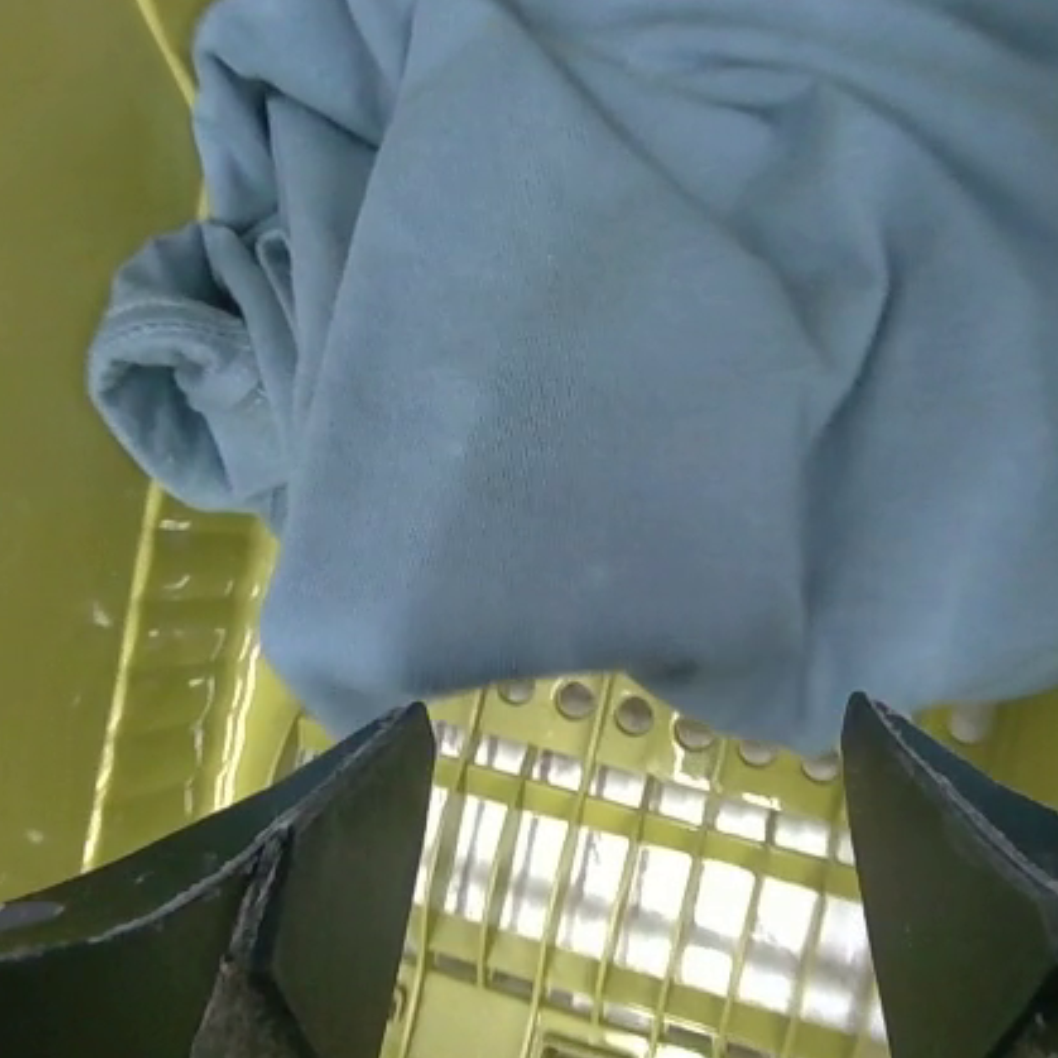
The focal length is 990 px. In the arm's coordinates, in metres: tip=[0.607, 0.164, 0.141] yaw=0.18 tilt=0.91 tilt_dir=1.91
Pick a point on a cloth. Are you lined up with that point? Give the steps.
Cloth: at (771, 357)
Where the gripper would land if lowered straight down: (656, 714)
Offset right in the picture ≈ 0.021 m
Offset up in the picture ≈ 0.058 m
Picture right, in the arm's axes = (cos(yaw), sin(yaw)) = (cos(0.18), sin(0.18)) = (0.984, 0.179)
Picture up, in the arm's axes = (-sin(yaw), cos(yaw)) = (-0.179, 0.984)
Move = offset right × picture right + offset up × picture up = 0.021 × (0.984, 0.179) + 0.058 × (-0.179, 0.984) = (0.010, 0.061) m
New position = tip + move = (0.607, 0.164) + (0.010, 0.061) = (0.617, 0.225) m
Length of the move = √(0.010² + 0.061²) = 0.062 m
Lined up (within 0.02 m)? 0.062 ≥ 0.02, so no
